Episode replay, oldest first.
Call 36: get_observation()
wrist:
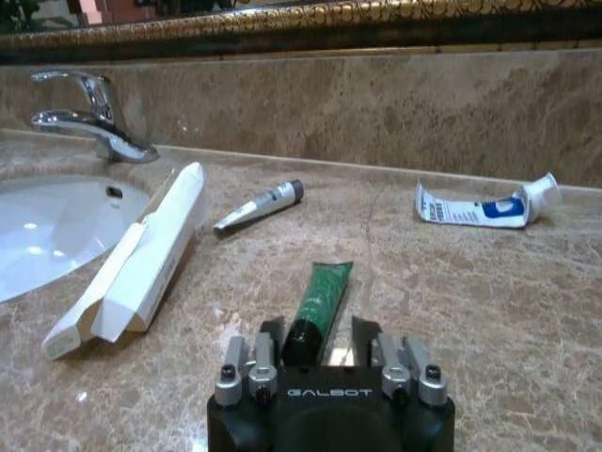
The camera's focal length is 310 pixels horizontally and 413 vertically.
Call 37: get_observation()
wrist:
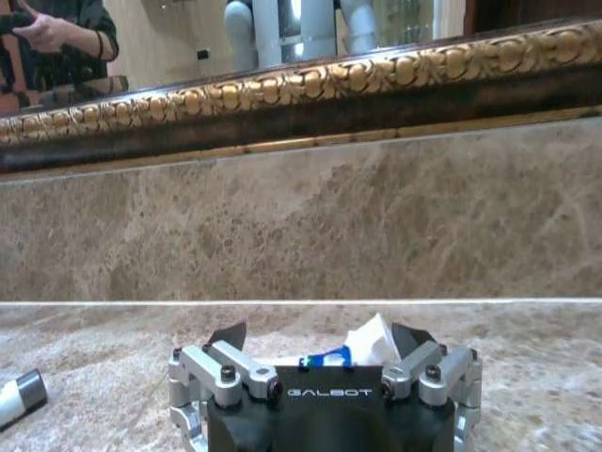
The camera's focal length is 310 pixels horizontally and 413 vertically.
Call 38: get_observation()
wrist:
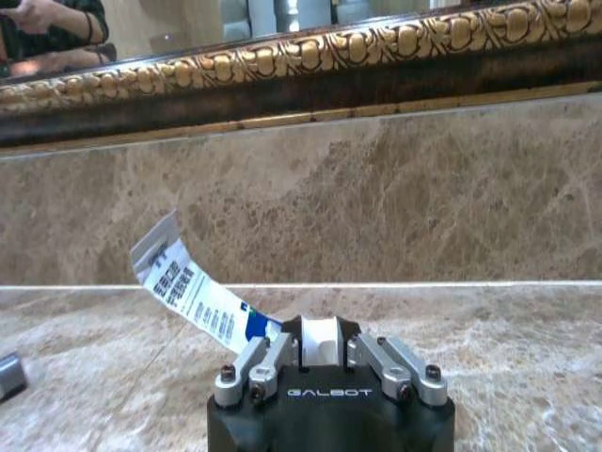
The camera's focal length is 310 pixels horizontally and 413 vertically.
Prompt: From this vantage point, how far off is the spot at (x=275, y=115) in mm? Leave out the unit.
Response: 287

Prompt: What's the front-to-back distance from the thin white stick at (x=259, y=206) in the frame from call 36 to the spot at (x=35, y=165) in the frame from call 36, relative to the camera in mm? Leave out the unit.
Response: 246

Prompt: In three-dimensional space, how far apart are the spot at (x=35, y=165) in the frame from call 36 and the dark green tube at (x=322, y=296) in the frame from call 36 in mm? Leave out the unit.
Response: 684

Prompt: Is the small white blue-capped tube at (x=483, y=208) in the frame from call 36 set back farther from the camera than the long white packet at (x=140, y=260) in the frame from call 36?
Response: Yes.

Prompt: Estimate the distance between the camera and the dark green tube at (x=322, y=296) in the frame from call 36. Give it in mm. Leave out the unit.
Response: 231

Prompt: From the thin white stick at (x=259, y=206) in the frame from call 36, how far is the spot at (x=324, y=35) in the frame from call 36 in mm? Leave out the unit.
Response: 227

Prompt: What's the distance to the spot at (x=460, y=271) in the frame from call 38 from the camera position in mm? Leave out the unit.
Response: 287

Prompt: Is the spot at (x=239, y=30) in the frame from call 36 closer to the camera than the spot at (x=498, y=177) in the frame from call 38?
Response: No.

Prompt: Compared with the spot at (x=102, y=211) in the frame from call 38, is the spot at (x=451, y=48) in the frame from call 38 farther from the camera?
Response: No.

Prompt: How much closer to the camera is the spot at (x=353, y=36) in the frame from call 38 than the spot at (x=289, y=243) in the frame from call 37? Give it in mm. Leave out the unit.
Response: 69

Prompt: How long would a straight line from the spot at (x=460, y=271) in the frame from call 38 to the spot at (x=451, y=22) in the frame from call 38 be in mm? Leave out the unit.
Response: 161

